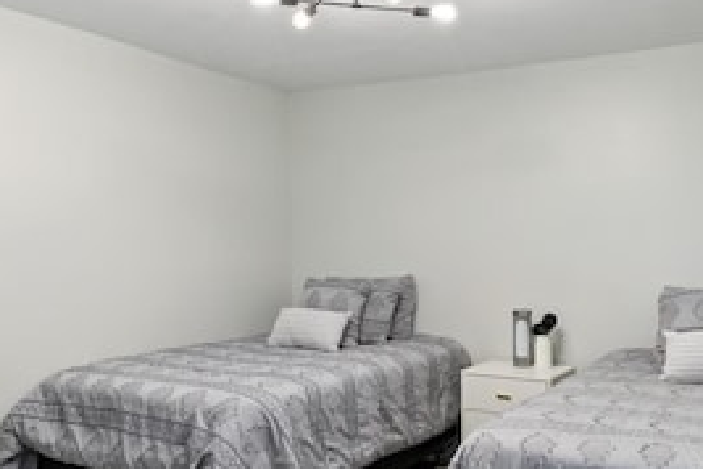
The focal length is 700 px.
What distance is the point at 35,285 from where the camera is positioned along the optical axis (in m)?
3.50

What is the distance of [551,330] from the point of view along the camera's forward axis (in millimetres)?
3967

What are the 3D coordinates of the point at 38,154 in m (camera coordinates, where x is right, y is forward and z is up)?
(-1.47, 3.54, 0.38)

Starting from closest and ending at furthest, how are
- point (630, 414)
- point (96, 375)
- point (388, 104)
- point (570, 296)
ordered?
point (630, 414) → point (96, 375) → point (570, 296) → point (388, 104)

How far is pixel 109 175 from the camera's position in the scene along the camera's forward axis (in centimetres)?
387

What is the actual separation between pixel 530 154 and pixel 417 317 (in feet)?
4.18

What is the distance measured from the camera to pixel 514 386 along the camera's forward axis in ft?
11.6

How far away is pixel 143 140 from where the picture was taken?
4071 mm

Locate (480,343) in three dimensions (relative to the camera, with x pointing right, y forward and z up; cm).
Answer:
(83, 428, -68)

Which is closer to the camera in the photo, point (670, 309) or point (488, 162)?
point (670, 309)

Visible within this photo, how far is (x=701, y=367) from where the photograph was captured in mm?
2860

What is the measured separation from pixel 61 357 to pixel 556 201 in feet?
9.14

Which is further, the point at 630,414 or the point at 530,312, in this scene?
the point at 530,312

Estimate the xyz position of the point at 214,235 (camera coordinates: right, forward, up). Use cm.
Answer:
(-83, 452, -2)

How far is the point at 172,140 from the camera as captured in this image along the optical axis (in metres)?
4.24

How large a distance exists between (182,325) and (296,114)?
1751mm

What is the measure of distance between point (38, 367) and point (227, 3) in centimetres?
193

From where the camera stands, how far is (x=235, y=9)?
3.36m

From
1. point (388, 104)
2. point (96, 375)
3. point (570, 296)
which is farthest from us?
point (388, 104)

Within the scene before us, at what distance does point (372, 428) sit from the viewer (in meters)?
3.32

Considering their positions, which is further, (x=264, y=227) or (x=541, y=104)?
(x=264, y=227)

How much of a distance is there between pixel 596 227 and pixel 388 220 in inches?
54.9

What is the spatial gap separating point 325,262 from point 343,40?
170 cm
